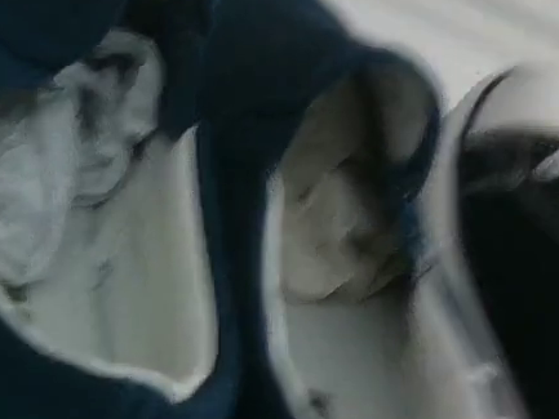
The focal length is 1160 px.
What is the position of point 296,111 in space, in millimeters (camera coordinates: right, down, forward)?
(3, -22, 267)

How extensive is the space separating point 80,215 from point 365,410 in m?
0.09

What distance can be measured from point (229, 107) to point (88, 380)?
4.57 inches

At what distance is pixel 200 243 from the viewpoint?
0.787ft

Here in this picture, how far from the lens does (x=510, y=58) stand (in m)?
0.56

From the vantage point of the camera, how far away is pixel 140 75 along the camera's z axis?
27.3 cm

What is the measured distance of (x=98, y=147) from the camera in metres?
0.28

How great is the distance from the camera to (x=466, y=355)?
279 millimetres

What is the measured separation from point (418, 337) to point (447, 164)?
0.11 m

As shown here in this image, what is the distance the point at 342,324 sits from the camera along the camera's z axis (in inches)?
12.77

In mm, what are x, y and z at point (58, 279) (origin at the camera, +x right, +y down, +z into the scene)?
(-54, 17, 284)

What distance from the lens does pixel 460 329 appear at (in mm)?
291

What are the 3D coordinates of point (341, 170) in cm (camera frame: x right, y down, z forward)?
(1.6, -1.0, 30.9)

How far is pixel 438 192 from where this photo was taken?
1.263 ft

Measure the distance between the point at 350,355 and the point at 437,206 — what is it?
0.255ft

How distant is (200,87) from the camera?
0.28 m

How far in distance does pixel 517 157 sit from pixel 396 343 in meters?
0.09
